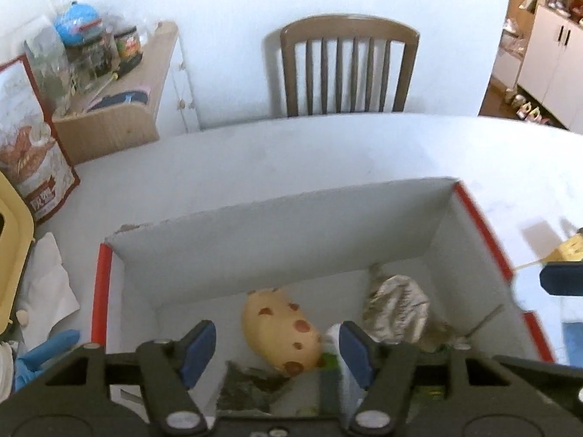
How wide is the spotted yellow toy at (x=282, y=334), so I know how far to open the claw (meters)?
0.046 meters
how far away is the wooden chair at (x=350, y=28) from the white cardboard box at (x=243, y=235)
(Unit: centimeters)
87.9 centimeters
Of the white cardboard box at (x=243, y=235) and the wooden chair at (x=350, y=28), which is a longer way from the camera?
the wooden chair
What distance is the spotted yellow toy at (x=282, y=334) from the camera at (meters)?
0.220 meters
